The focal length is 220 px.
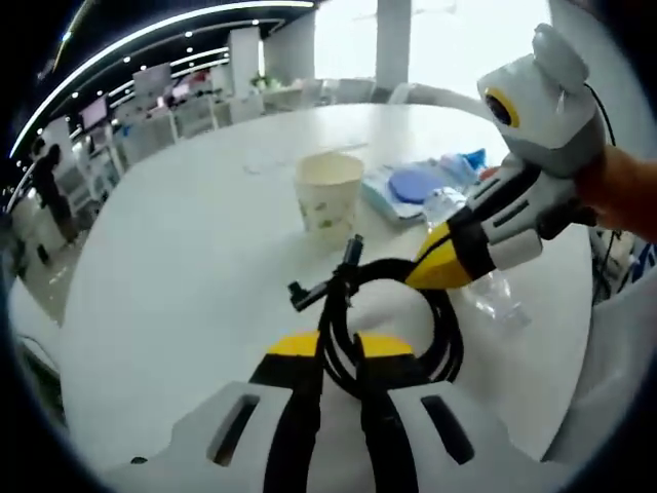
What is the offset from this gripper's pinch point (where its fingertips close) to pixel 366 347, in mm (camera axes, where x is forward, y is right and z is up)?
(-38, 15, 4)

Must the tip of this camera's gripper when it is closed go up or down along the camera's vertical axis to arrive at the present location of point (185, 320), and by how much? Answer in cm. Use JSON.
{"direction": "down", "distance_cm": 2.5}

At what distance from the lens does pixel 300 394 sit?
60 mm

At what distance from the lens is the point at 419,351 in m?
0.148

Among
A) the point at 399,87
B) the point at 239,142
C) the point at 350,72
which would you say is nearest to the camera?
the point at 239,142

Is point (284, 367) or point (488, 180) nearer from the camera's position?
point (284, 367)

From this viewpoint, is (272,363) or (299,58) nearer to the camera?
(272,363)

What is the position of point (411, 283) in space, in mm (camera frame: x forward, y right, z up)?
(146, 52, -30)

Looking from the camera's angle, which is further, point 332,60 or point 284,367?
point 332,60

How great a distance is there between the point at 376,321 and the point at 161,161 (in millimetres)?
789

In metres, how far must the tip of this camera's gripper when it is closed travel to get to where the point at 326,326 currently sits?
0.004

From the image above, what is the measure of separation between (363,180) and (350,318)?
20.6 centimetres

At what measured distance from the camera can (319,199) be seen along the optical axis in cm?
18.5

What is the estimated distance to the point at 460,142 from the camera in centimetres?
58.8

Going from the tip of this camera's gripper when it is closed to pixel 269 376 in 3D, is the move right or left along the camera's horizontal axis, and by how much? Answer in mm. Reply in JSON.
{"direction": "left", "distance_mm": 22}

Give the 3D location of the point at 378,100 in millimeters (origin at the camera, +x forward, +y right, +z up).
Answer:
(2140, 474, 1652)

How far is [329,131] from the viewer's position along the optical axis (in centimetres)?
56.4

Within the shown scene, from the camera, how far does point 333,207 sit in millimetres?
192

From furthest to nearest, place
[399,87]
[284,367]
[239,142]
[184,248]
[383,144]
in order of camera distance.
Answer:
1. [399,87]
2. [239,142]
3. [383,144]
4. [184,248]
5. [284,367]

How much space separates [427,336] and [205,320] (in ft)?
0.636

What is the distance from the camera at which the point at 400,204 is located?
0.896ft

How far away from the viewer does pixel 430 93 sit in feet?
6.627

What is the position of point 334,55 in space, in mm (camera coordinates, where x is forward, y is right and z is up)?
(2904, -67, 3368)

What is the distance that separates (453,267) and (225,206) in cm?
30.3

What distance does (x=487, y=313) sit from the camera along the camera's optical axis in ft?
0.543

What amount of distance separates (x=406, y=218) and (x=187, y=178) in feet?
1.479

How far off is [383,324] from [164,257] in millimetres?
270
